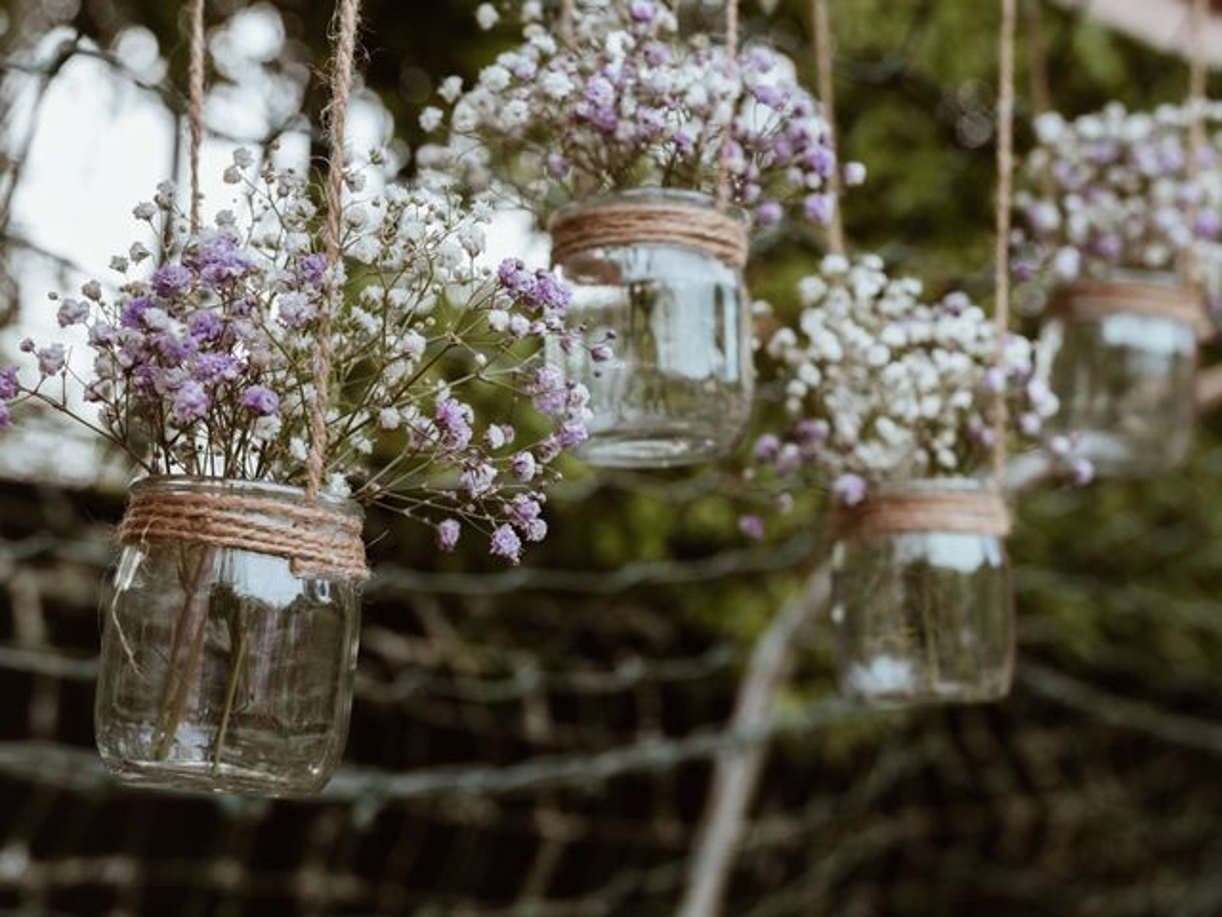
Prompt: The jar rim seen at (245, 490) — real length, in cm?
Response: 6.9

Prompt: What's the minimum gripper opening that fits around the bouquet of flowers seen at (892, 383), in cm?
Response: 11.5

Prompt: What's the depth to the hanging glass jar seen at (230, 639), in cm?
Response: 72.9

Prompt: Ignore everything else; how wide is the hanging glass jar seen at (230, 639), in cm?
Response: 7.5

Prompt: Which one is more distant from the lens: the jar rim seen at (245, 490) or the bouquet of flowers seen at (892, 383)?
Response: bouquet of flowers

